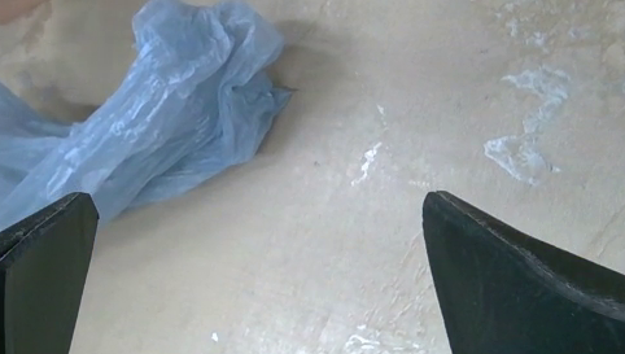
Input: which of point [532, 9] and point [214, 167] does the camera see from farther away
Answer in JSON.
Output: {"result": "point [214, 167]"}
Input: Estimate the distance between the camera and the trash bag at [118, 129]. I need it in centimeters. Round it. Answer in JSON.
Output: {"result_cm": 32}
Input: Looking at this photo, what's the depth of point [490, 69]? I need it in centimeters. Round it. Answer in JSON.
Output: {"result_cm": 30}
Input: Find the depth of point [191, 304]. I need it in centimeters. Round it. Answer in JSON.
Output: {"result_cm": 40}
